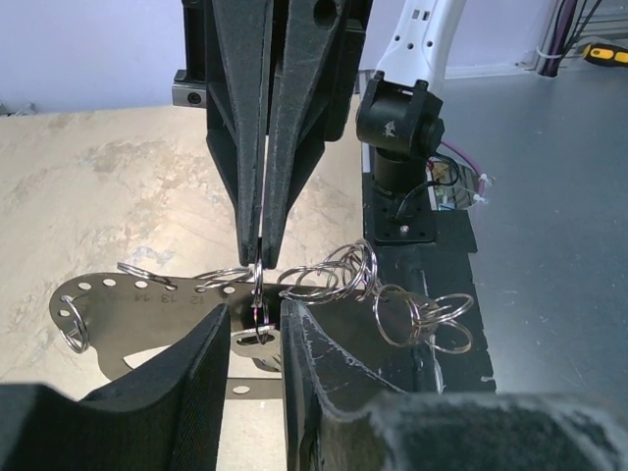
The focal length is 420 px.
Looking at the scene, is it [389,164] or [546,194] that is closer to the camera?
[389,164]

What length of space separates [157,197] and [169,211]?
0.04m

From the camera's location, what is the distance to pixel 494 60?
728mm

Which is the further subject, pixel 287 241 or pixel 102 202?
pixel 102 202

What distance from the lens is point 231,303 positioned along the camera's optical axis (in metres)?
0.15

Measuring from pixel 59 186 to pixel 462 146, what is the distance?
60.5cm

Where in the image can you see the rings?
[415,314]

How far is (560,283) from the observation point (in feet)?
1.47

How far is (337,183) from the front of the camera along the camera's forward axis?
58.2cm

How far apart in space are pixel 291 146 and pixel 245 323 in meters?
0.07

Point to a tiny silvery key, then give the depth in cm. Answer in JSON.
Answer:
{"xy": [256, 340], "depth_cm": 15.5}

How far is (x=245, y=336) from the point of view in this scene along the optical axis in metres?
0.15

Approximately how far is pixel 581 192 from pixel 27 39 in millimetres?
917

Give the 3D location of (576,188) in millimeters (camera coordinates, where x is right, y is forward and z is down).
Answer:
(319, 535, -57)

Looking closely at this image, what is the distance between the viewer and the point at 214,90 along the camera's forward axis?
0.16 m

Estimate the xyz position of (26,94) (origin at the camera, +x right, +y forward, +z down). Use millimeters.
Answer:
(-588, 816, -288)

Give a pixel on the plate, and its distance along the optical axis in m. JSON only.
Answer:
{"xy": [139, 316], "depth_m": 0.159}

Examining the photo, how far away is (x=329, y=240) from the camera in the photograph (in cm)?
51.6

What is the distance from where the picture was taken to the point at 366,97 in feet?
1.46

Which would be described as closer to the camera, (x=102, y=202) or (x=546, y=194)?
(x=546, y=194)
